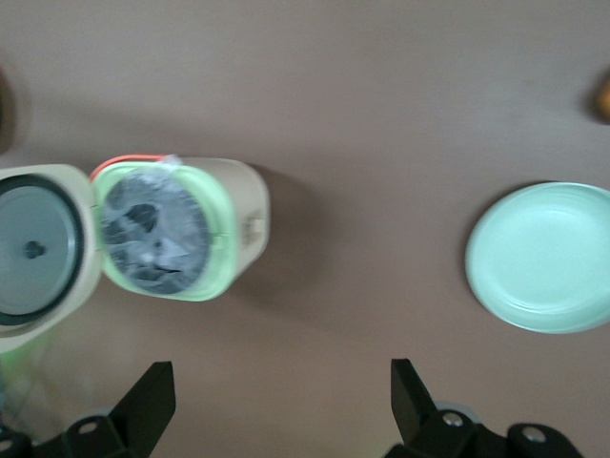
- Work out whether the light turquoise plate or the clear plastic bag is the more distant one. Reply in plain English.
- It's the light turquoise plate.
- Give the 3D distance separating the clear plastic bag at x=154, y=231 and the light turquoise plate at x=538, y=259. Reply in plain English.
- That's roughly 47.7 cm.
